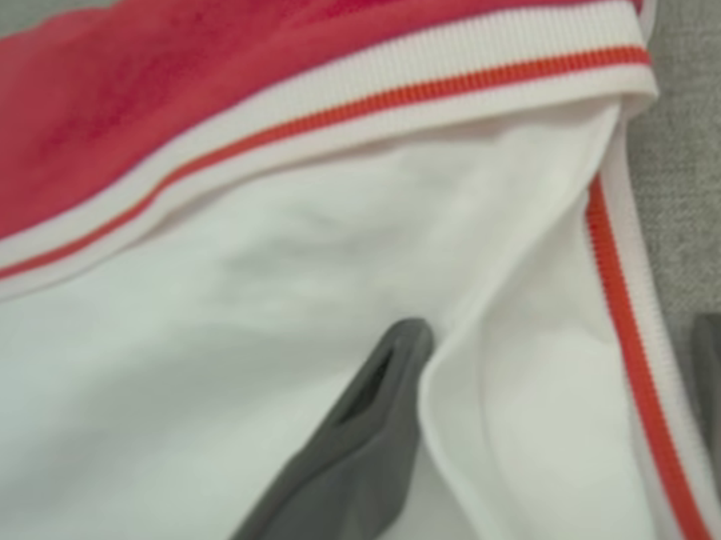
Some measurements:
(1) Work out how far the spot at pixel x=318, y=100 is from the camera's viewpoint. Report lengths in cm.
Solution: 10.7
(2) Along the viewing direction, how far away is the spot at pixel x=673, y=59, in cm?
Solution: 11.2
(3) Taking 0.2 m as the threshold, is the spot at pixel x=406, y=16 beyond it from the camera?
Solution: no
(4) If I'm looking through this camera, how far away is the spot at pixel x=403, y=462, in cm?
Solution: 8.9
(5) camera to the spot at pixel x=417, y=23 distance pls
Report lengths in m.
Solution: 0.103
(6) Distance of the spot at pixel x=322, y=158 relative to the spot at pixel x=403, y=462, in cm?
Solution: 4.7
